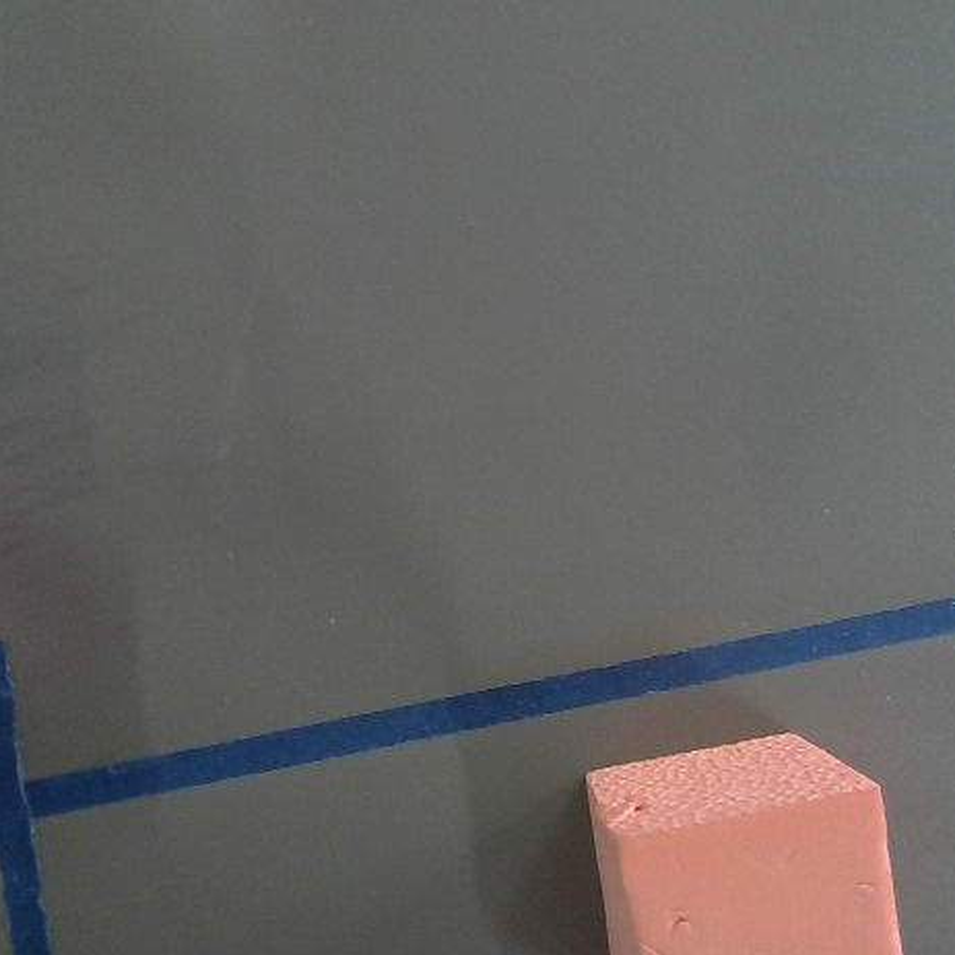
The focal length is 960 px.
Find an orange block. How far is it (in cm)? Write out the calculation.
Position in the image: (743, 850)
Edge pixels: (604, 894), (888, 855)
Size in pixels = sqrt((888 - 604)^2 + (894 - 855)^2) = 287 px
Real size: about 6.3 cm
Distance from the camera = focal length * real size / size in pixels = 960 * 6.3 / 287 = 21.1 cm
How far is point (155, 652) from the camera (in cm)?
25.0
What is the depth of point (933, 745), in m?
0.271
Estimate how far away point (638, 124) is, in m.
0.274
